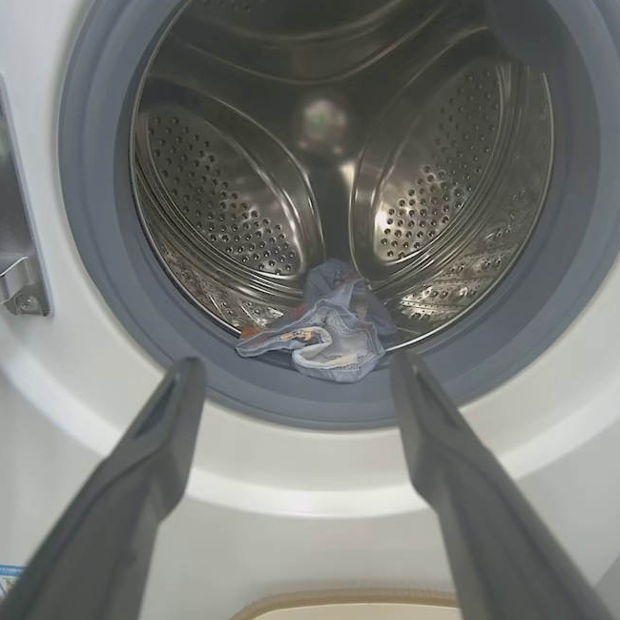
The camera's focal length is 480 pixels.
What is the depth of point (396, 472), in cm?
37.1
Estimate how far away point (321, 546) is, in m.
0.382
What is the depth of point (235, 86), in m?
0.512
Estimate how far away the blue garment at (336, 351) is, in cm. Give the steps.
Actual size ≈ 7.4 cm
Edge pixels: (296, 311), (362, 377)
Apparent size = √((362 - 296)² + (377 - 311)²) = 93 px
Depth = focal length · actual size / apparent size = 480 · 7.4 / 93 = 38.2 cm
